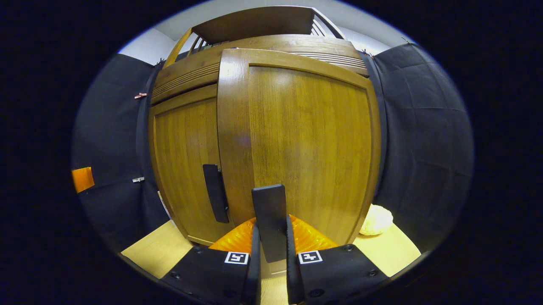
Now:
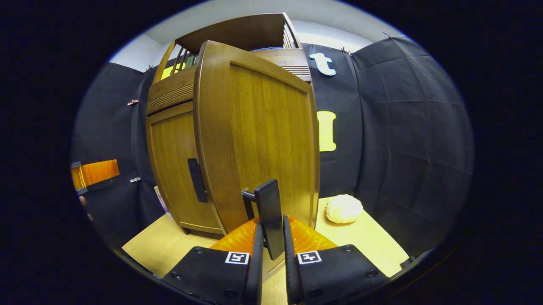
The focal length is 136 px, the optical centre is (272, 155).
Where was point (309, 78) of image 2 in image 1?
[364, 71]
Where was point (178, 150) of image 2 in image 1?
[188, 148]
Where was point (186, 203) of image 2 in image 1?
[197, 217]
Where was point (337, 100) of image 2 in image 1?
hidden
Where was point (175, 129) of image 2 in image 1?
[186, 121]
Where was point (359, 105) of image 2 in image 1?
[384, 109]
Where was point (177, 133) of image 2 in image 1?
[188, 127]
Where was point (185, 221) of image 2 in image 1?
[194, 235]
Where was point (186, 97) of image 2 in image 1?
[203, 80]
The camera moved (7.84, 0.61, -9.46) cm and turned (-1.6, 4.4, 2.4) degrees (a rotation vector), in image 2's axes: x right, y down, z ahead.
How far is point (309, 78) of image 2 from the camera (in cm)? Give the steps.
Match in image 1: (364, 71)
Lens distortion: too large to triangulate
Estimated depth ≈ 28.9 cm
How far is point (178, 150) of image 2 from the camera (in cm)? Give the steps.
Match in image 1: (188, 148)
Lens distortion: too large to triangulate
Estimated depth ≈ 33.8 cm
